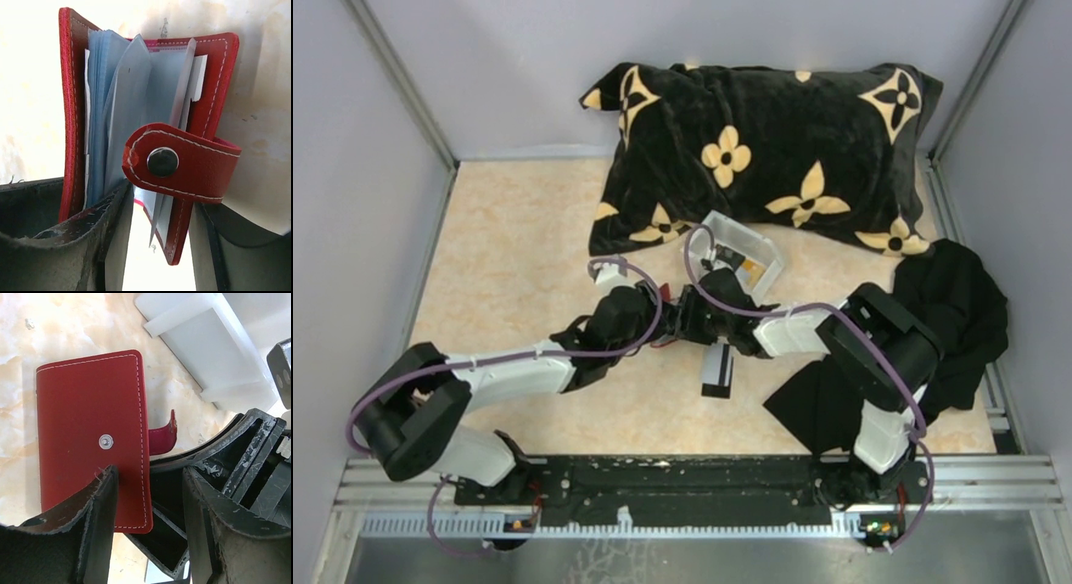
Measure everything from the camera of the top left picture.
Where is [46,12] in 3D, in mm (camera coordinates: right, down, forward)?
(-81, -110, 223)

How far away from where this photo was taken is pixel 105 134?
111mm

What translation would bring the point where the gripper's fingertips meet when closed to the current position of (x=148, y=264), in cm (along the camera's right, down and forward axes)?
(-0.6, 6.9, 5.0)

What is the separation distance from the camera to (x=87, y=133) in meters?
0.109

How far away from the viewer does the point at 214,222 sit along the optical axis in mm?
83

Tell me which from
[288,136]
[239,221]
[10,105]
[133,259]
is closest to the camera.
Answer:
[239,221]

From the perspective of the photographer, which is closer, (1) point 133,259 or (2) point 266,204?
(2) point 266,204

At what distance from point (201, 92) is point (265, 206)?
64 mm

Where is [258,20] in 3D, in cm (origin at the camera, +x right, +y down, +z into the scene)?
(4.8, -5.3, 10.6)

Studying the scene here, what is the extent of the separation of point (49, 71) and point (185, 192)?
0.195 meters

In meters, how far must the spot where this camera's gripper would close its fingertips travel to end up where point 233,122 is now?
0.053

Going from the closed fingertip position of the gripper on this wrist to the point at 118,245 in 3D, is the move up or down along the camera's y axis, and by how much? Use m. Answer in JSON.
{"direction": "down", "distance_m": 0.018}

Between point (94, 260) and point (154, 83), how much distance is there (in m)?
0.088

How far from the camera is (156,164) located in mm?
88

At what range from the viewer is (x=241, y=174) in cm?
12.7

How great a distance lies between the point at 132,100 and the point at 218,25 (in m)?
0.053

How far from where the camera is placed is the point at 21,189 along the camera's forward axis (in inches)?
4.56

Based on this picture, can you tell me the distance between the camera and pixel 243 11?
0.361 feet

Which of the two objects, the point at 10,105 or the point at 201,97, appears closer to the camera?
the point at 201,97

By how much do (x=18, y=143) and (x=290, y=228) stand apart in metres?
0.313

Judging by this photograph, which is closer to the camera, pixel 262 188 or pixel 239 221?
pixel 239 221

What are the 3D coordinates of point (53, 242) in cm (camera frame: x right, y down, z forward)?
(-2.2, 2.4, 6.5)

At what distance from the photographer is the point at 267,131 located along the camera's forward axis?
11.4 centimetres

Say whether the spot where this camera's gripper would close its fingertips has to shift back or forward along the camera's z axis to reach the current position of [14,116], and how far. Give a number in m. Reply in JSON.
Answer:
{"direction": "forward", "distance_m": 0.175}

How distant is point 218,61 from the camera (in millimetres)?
103

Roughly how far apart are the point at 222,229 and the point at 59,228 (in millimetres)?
49

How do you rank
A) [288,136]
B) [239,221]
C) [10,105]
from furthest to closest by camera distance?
[10,105] > [288,136] > [239,221]
